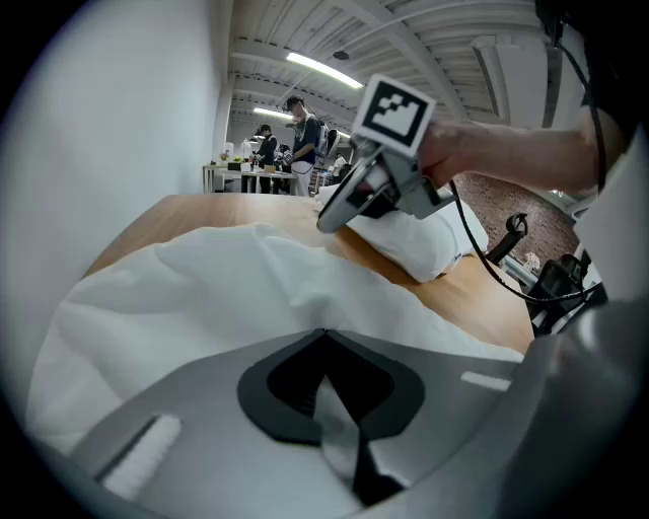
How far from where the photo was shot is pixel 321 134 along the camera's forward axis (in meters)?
1.591

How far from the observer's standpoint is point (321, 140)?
1.626m

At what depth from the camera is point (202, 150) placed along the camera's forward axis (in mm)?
1717

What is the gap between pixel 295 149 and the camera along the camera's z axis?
169.6 centimetres

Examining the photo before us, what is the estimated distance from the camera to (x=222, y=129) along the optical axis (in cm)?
245.5

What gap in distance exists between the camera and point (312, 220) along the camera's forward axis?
363 mm
